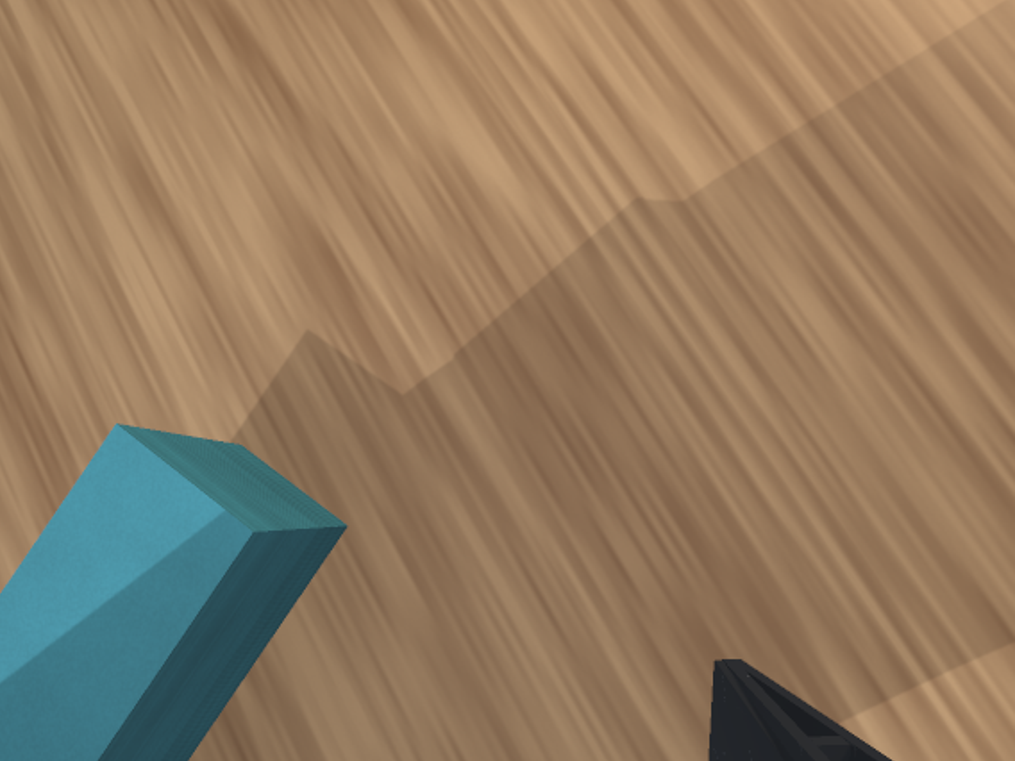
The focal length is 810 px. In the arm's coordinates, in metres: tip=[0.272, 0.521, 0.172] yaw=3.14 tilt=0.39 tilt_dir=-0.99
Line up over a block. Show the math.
Block: pixel (138, 622)
Going straight down, the gripper lands at: (478, 622)
Offset right in the picture ≈ -0.058 m
Offset up in the picture ≈ 0.007 m
Picture right, in the arm's axes = (cos(yaw), sin(yaw)) = (cos(3.14), sin(3.14)) = (-1.000, 0.002)
Picture up, in the arm's axes = (-sin(yaw), cos(yaw)) = (-0.002, -1.000)
Move = offset right × picture right + offset up × picture up = -0.058 × (-1.000, 0.002) + 0.007 × (-0.002, -1.000) = (0.058, -0.007) m
Goal = tip + move = (0.272, 0.521) + (0.058, -0.007) = (0.330, 0.514) m
Length of the move = √(0.058² + (-0.007)²) = 0.058 m
Already lined up (within 0.02 m)? 0.058 ≥ 0.02, so no
